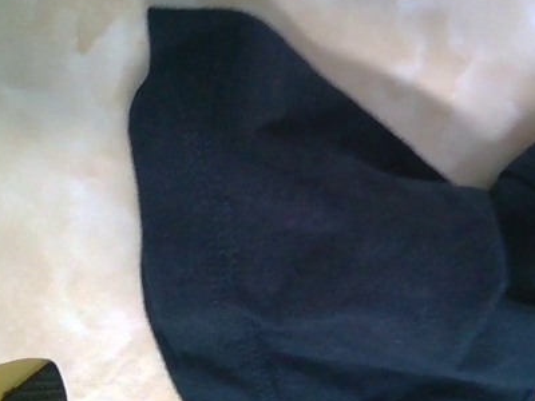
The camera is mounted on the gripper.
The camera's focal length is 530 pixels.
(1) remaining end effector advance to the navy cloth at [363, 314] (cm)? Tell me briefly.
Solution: 5.3 centimetres in the pointing direction.
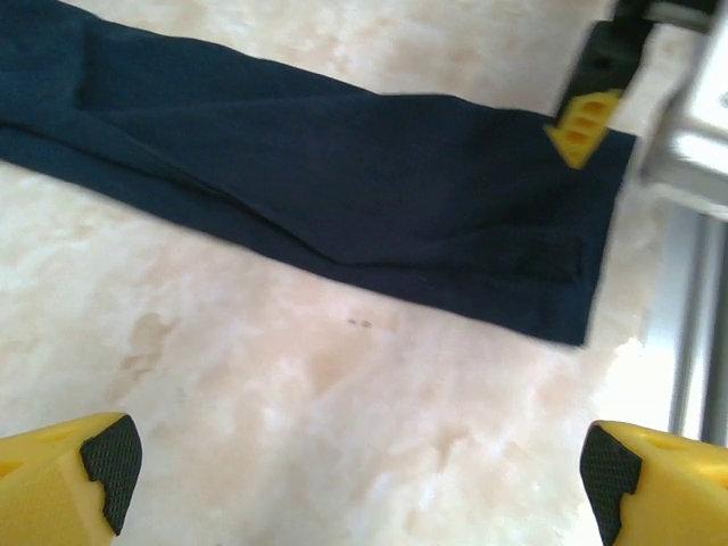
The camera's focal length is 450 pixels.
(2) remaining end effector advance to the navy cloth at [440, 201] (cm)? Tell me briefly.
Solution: 22.8 centimetres in the pointing direction.
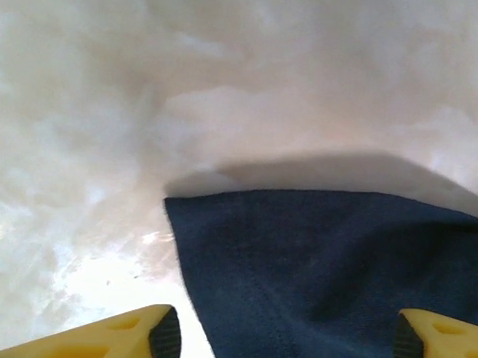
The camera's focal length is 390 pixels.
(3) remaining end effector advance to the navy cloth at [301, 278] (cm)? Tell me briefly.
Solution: 3.8 centimetres in the pointing direction.
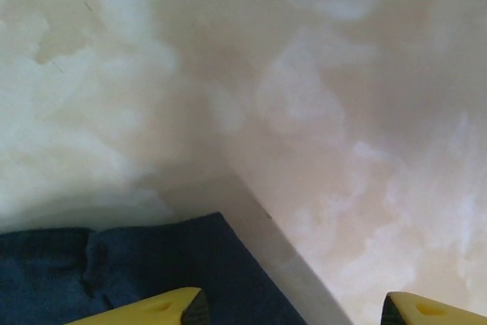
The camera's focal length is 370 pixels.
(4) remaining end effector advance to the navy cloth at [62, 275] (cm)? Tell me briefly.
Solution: 0.8 centimetres in the pointing direction.
